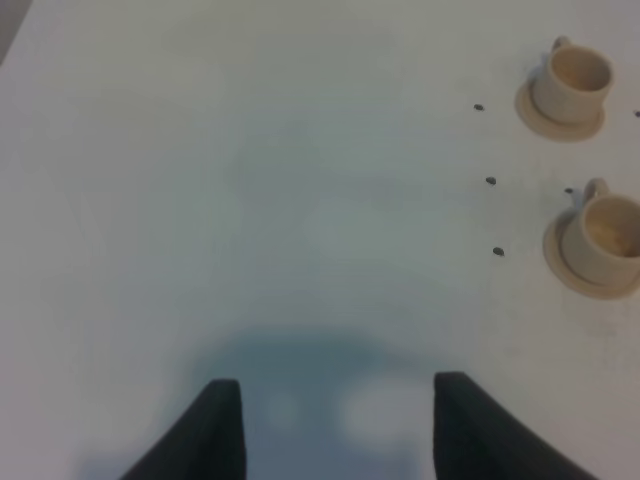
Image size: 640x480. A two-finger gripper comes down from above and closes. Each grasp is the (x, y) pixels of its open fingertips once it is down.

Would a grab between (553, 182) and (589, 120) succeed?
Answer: No

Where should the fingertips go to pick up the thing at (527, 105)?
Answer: [[520, 76], [610, 119]]

